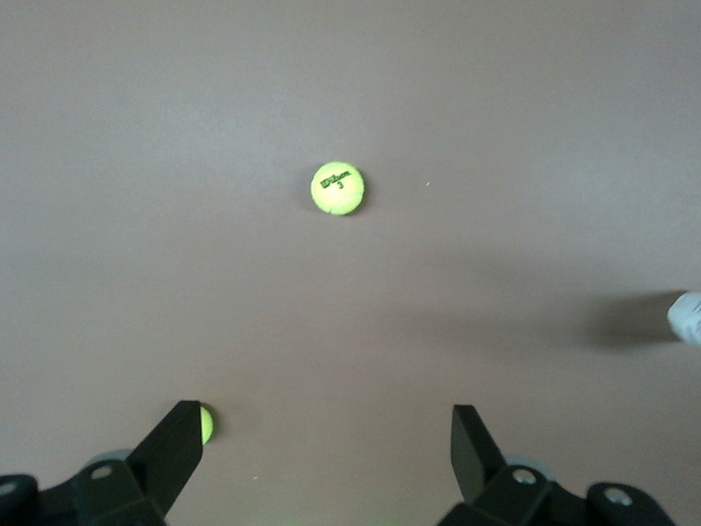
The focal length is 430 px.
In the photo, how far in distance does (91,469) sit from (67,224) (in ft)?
2.104

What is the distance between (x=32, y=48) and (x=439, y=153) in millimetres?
587

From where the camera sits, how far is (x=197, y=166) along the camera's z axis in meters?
0.603

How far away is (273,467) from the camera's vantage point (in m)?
0.673

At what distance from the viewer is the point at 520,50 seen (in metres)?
0.552

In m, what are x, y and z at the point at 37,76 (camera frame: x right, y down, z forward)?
(-0.448, -0.271, 0.597)

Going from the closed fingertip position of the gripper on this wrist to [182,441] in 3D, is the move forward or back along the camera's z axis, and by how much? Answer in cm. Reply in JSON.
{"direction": "back", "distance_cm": 2.6}

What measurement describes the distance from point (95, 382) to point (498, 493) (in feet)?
2.406

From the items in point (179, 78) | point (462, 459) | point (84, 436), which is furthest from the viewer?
point (84, 436)

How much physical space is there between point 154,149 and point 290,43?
242 millimetres

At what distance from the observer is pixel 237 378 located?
0.652m

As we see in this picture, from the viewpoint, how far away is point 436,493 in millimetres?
662

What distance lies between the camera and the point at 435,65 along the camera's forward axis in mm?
561

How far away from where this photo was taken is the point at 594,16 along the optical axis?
1.771 ft

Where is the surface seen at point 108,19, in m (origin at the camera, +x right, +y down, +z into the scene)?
(-0.336, -0.341, 0.578)

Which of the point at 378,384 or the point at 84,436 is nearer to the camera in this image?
the point at 378,384

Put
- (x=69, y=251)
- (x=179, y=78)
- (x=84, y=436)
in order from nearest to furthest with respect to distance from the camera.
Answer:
(x=179, y=78) < (x=69, y=251) < (x=84, y=436)

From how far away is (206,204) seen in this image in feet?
2.006

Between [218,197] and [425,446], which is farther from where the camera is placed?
[425,446]

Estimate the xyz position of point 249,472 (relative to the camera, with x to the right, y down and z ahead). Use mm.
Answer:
(-168, 329, 677)

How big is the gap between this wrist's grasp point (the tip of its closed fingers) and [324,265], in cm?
45.6

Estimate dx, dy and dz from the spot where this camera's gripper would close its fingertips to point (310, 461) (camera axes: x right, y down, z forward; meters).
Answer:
(-0.058, 0.244, 0.503)

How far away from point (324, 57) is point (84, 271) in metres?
0.474

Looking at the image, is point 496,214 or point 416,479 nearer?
point 496,214

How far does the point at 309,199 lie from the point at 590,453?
0.566 meters

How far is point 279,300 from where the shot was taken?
2.058ft

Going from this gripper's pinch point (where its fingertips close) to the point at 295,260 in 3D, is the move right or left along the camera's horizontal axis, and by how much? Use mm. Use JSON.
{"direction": "left", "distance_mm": 75}
